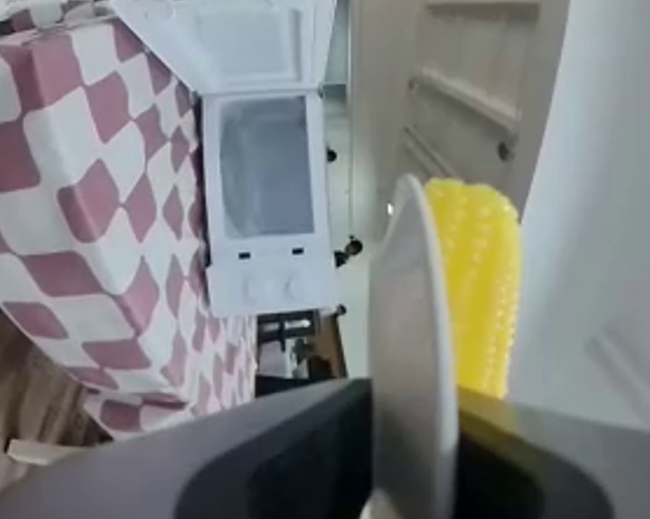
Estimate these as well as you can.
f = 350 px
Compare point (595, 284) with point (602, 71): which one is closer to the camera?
point (602, 71)
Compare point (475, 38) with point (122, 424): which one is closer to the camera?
point (122, 424)
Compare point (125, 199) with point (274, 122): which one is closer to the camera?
point (125, 199)
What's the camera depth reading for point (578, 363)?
10.0 feet
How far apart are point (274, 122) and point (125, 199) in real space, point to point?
1.2 feet
